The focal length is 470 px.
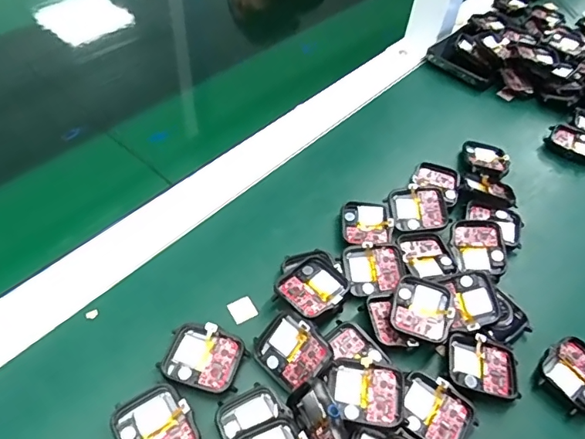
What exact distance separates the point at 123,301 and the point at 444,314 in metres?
0.21

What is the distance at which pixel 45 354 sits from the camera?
27.9 centimetres

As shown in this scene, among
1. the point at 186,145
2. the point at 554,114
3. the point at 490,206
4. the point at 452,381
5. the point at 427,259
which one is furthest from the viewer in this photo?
the point at 186,145

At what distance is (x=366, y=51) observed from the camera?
790mm

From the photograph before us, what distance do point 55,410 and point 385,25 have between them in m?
0.68

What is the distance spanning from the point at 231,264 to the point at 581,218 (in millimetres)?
287

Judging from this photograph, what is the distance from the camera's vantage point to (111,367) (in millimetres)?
277

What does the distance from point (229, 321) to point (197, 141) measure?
0.77 meters

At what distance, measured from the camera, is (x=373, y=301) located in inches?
12.23

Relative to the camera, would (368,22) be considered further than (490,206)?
Yes

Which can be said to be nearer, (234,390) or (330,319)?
(234,390)

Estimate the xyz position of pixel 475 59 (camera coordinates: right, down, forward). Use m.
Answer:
(0.192, -0.168, 0.493)

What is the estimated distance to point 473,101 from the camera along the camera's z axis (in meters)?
0.48

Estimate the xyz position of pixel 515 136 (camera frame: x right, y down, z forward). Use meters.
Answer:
(0.213, -0.079, 0.449)

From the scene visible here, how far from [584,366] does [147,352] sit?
0.897 feet

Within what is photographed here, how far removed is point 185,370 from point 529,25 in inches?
20.61

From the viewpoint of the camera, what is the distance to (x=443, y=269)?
0.33m

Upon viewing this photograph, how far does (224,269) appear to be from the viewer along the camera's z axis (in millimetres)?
326

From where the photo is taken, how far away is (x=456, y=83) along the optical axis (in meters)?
0.50

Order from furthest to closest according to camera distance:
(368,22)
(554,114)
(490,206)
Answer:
(368,22), (554,114), (490,206)

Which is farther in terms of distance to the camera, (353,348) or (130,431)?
(353,348)

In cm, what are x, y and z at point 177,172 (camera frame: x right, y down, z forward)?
(-26.3, -10.7, 107.8)

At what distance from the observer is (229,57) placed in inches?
59.13
